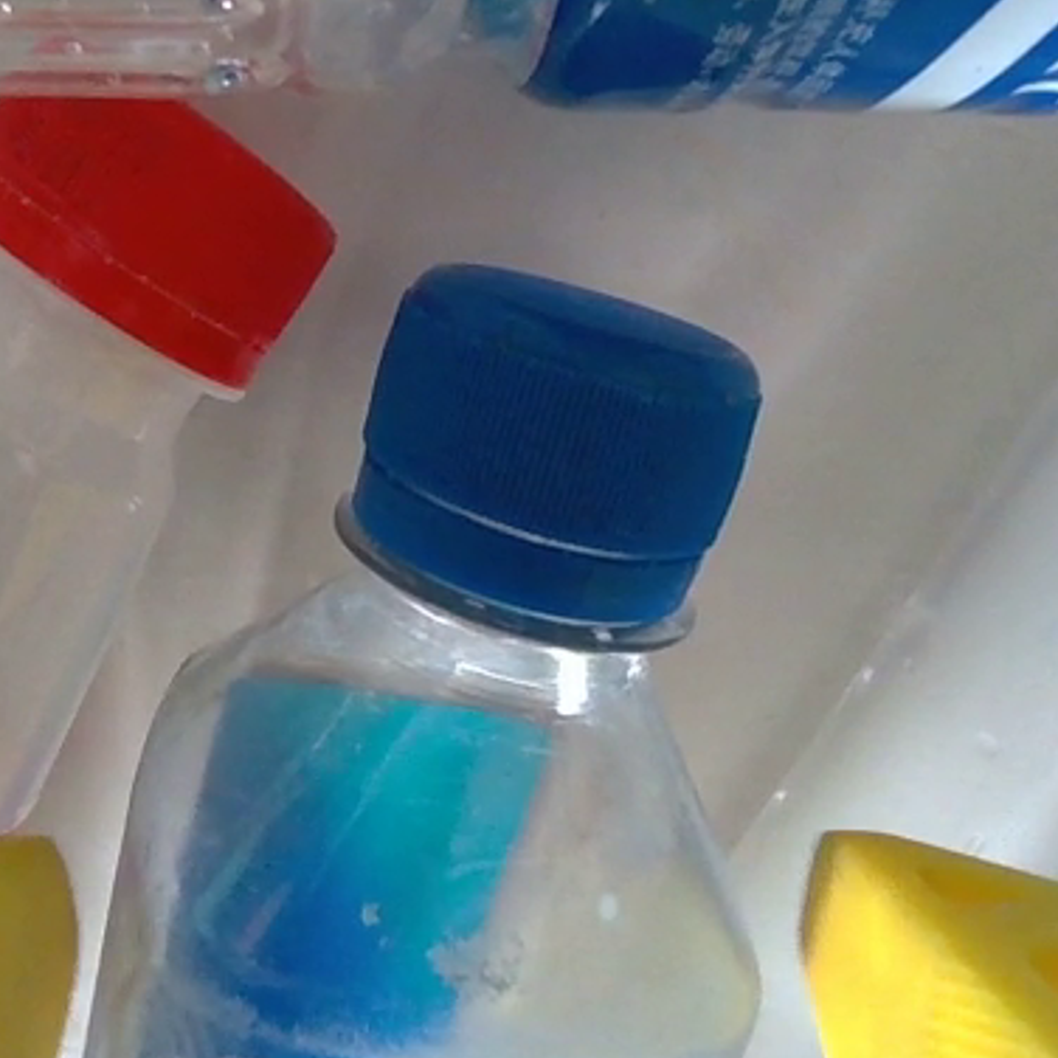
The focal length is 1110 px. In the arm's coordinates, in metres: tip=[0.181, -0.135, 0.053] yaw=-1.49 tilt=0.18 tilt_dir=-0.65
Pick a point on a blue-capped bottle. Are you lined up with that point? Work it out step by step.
Blue-capped bottle: pixel (426, 918)
Spot straight below the gripper: (436, 891)
Gap right in the picture ≈ -0.002 m
Gap up in the picture ≈ 0.001 m
Picture right, in the arm's axes = (cos(yaw), sin(yaw)) = (cos(-1.49), sin(-1.49)) = (0.081, -0.997)
Picture up, in the arm's axes = (-sin(yaw), cos(yaw)) = (0.997, 0.081)
Move = gap right * picture right + gap up * picture up = -0.002 * (0.081, -0.997) + 0.001 * (0.997, 0.081) = (0.001, 0.002) m
Goal = tip + move = (0.181, -0.135) + (0.001, 0.002) = (0.182, -0.133) m
Length of the move = sqrt(0.001^2 + 0.002^2) = 0.002 m
Lined up (within 0.02 m)? 0.002 < 0.02, so yes
